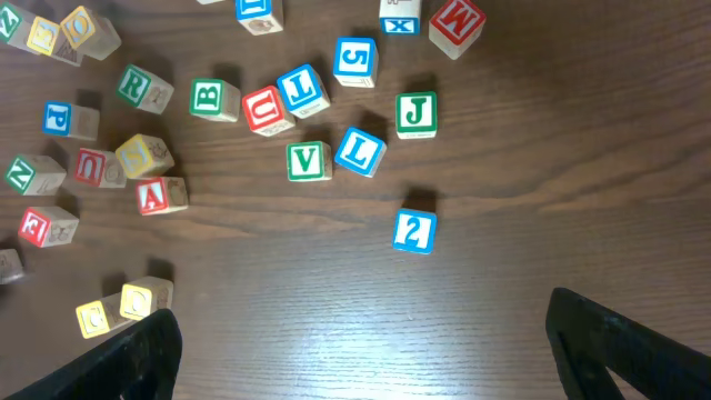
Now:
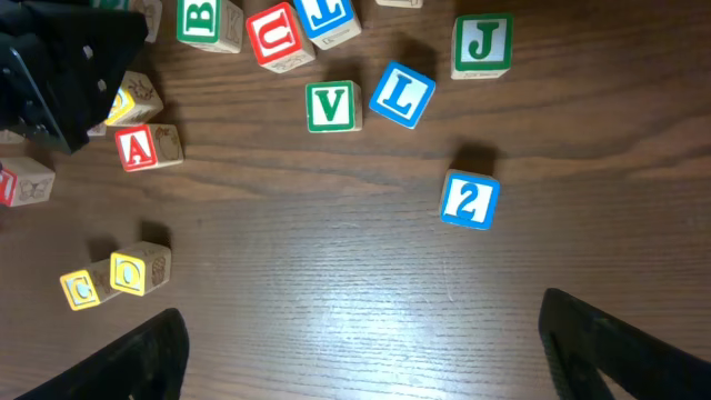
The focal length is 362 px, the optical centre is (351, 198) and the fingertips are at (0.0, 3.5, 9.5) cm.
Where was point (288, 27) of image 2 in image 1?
[273, 103]
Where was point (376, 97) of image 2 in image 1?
[339, 153]
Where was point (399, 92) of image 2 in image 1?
[356, 149]
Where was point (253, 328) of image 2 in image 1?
[242, 352]
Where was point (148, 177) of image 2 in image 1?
[158, 221]
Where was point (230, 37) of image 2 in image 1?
[230, 110]
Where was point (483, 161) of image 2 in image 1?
[428, 202]
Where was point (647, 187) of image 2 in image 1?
[554, 218]
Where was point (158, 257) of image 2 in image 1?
[162, 288]
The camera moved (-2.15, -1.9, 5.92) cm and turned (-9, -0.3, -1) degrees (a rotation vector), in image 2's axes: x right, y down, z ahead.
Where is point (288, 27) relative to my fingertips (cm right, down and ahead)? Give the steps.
Match in image 1: (273, 103)
Lens distortion: small
With the camera's turn undone = (273, 103) rotated by (9, 0.3, 1) degrees = (273, 38)
Shift in x = 273 - 288 = -15 px
Pixels from centre = 273 - 351 = -78 px
Depth = (focal length · move right - pixels from centre · move ahead) / shift = (362 · (-2.15) - (-78) · 5.92) / (-15) = (-778.3 - (-461.76)) / (-15) = -316.54 / (-15) = 21.1 cm
Right of the camera = (x - centre x) · depth / focal length = (288 - 351) · 21.1 / 362 = -3.7 cm
Down from the camera = (y - centre y) · depth / focal length = (27 - 198) · 21.1 / 362 = -10.0 cm
Offset = (right, down, depth) - fingertips = (-3.7, -10.0, 21.1) - (0.0, 3.5, 9.5) = (-3.7, -13.5, 11.6) cm
If I closed now, would that point be between the fingertips? no
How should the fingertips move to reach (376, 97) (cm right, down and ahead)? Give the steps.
Match in image 1: (339, 153)
Lens distortion: small
With the camera's turn undone = (339, 153) rotated by (9, 0.3, 1) degrees = (342, 93)
Shift in x = 342 - 376 = -34 px
Pixels from centre = 342 - 351 = -9 px
Depth = (focal length · move right - pixels from centre · move ahead) / shift = (362 · (-2.15) - (-9) · 5.92) / (-34) = (-778.3 - (-53.28)) / (-34) = -725.02 / (-34) = 21.3 cm
Right of the camera = (x - centre x) · depth / focal length = (376 - 351) · 21.3 / 362 = 1.5 cm
Down from the camera = (y - centre y) · depth / focal length = (97 - 198) · 21.3 / 362 = -5.9 cm
Offset = (right, down, depth) - fingertips = (1.5, -5.9, 21.3) - (0.0, 3.5, 9.5) = (1.5, -9.4, 11.8) cm
If I closed now, would that point be between the fingertips? no
